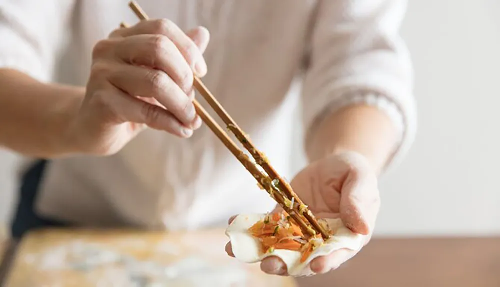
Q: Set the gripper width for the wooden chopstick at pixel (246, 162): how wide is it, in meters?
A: Around 0.006 meters.
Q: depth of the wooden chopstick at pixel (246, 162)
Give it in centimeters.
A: Around 63.5 centimeters.
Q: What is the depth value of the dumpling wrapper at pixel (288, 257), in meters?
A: Around 0.612 meters.
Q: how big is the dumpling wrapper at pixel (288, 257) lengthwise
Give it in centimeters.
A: Around 9.1 centimeters.
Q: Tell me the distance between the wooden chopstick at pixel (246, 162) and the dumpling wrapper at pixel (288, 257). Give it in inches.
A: Around 2.9 inches.
